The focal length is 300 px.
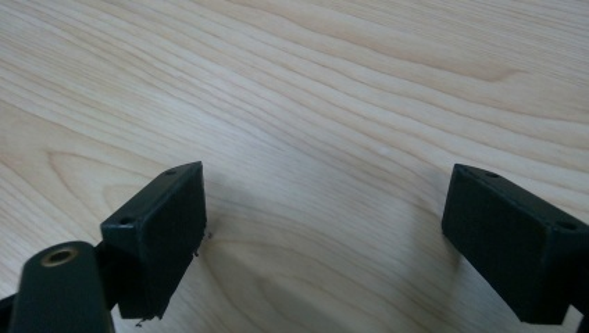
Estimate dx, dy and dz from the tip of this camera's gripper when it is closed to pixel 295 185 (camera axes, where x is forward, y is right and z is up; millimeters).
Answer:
(-1, -8, 2)

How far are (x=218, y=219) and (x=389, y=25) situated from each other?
4.93 inches

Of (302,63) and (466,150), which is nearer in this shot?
(466,150)

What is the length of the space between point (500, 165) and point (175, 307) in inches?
4.92

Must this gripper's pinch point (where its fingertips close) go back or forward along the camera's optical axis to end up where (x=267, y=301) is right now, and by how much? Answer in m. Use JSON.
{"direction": "back", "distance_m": 0.019}

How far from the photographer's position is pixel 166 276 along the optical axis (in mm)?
70

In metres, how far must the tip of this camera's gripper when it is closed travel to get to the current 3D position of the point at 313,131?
0.025

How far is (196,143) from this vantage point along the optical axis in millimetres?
120

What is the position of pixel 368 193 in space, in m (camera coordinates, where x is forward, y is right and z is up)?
(0.109, 0.027, -0.010)

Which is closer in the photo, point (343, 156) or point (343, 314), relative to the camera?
point (343, 314)

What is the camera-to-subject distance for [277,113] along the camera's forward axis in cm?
12.6

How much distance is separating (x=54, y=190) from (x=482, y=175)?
5.63 inches

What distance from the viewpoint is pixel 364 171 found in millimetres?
113

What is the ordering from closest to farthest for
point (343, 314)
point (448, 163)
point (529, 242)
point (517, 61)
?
point (529, 242)
point (343, 314)
point (448, 163)
point (517, 61)

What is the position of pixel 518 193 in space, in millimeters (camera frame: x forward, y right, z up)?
(70, 53, -6)

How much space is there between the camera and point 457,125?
0.122m

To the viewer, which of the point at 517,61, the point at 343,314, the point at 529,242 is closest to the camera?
the point at 529,242

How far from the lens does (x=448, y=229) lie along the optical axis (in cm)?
10.0

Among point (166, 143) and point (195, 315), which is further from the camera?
point (166, 143)

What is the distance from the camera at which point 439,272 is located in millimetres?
96

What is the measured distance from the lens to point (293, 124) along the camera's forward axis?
12.3cm

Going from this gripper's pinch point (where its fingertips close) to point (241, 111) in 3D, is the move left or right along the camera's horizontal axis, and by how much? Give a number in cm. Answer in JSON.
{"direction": "left", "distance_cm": 3.1}

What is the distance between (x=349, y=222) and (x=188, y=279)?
0.056 metres

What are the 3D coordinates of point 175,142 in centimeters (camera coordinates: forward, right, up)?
(12.0, -4.7, 1.0)

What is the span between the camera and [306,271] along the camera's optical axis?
0.097 m

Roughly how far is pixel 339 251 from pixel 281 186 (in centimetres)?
3.1

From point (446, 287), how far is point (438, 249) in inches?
0.48
